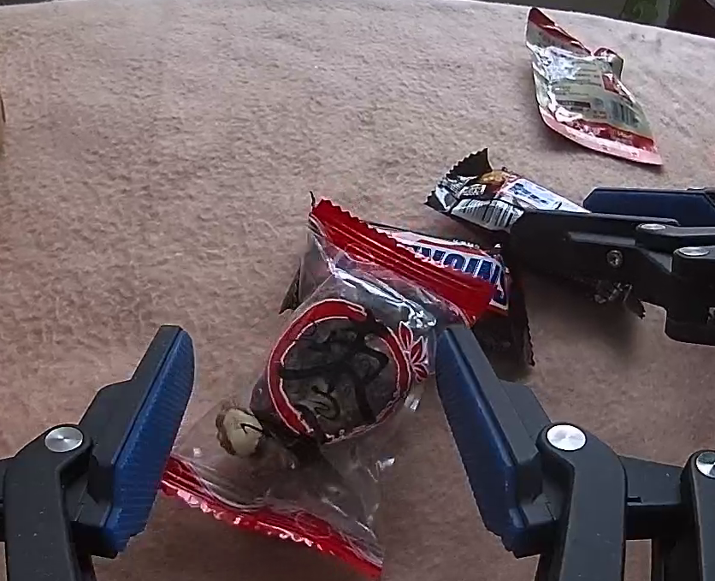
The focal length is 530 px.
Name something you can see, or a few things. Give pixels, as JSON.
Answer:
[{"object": "clear red-trimmed snack packet", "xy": [339, 385]}]

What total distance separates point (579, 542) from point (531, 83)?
247mm

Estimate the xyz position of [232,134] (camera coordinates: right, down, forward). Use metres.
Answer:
(-0.048, -0.059, 0.189)

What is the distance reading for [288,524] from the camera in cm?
10.4

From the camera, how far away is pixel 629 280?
0.126 m

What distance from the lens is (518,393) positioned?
3.80 inches

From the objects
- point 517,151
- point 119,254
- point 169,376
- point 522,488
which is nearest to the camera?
point 522,488

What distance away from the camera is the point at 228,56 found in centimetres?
21.8

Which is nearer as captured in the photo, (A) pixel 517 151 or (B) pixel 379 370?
(B) pixel 379 370

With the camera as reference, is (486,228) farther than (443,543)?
Yes

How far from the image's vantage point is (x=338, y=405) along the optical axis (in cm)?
11.2

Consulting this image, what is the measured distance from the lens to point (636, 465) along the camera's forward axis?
3.12 inches

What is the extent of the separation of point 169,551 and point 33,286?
0.088m

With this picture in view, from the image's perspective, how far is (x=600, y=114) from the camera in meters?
0.242

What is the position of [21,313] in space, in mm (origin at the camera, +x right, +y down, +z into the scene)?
(-98, 11, 132)

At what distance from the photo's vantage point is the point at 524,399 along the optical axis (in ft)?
0.311

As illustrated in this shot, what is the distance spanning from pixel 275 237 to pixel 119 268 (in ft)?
0.168

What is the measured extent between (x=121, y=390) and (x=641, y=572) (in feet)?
0.484
